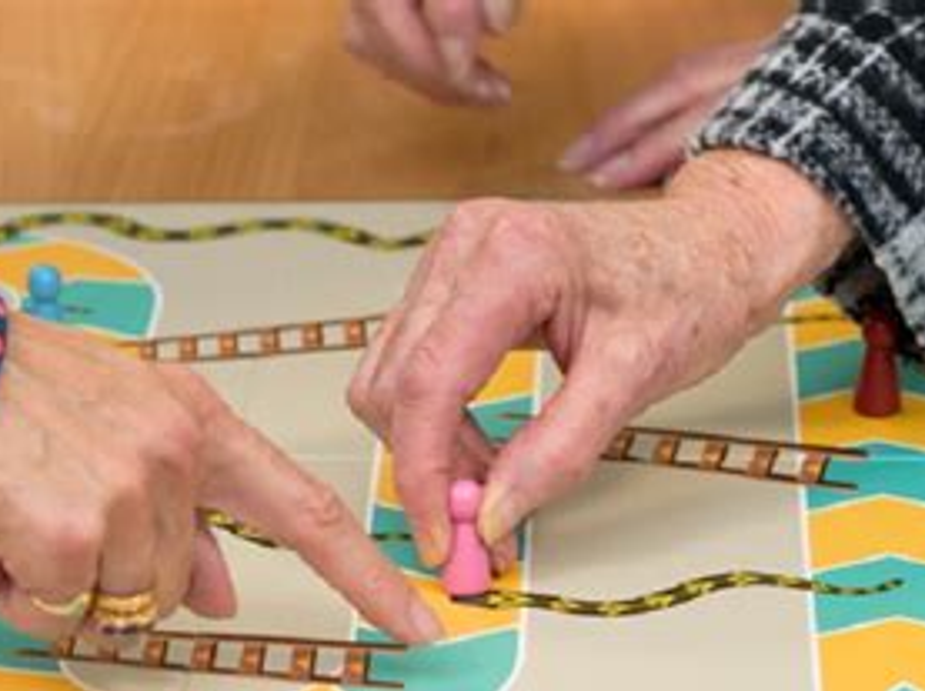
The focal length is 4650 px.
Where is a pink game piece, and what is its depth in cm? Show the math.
Pixel: (465, 545)
Edge pixels: (465, 482), (469, 595)
Size in the image = √((469 - 465)² + (595 - 482)²) = 113 px
Physical size ≈ 3.1 cm
Depth = focal length × physical size / size in the image = 4650 × 3.1 / 113 = 127.6 cm
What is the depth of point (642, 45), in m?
1.61
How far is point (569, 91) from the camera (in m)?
1.58
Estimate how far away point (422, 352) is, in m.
1.25
